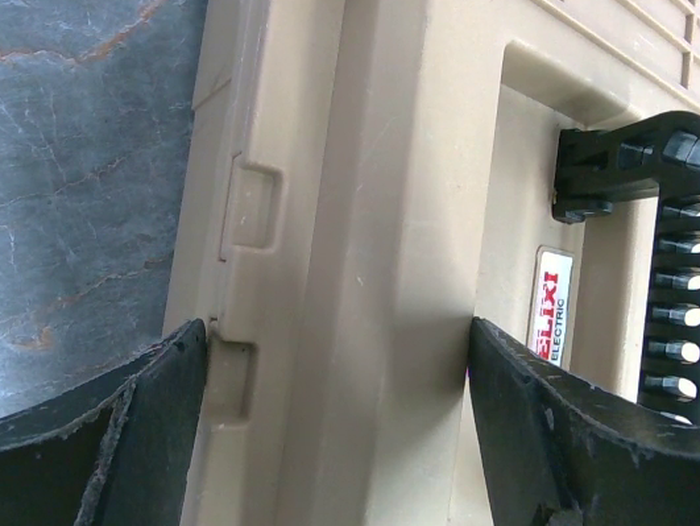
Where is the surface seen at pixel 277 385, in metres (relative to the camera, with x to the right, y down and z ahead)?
(-0.019, 0.033, 0.137)

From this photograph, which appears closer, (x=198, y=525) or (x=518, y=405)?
(x=518, y=405)

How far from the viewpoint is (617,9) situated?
0.182m

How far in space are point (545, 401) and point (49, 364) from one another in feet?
0.890

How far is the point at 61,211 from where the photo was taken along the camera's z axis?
27.7cm

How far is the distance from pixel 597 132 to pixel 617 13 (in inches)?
1.71

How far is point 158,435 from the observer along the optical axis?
0.104 metres

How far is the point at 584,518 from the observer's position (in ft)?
0.248

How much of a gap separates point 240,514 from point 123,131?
237mm

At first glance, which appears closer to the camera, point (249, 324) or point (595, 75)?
point (249, 324)

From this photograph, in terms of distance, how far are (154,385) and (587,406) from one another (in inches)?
3.16

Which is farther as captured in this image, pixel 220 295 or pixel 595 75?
pixel 595 75

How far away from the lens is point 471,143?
5.47 inches

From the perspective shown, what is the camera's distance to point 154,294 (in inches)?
12.00

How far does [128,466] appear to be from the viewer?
9.0 cm

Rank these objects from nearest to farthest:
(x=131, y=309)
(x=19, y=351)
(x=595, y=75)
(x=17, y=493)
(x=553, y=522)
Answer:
(x=17, y=493), (x=553, y=522), (x=595, y=75), (x=19, y=351), (x=131, y=309)

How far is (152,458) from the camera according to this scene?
10.1 centimetres

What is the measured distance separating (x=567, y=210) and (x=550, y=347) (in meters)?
0.051

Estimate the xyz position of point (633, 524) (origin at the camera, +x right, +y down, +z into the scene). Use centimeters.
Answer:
(3.5, 3.2, 6.3)

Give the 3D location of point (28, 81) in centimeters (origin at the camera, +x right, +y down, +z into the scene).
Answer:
(-16.9, -9.6, 26.7)

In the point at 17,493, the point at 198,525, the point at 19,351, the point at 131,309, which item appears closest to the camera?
the point at 17,493

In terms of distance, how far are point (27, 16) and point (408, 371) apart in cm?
27.8

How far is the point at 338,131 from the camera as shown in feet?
0.462
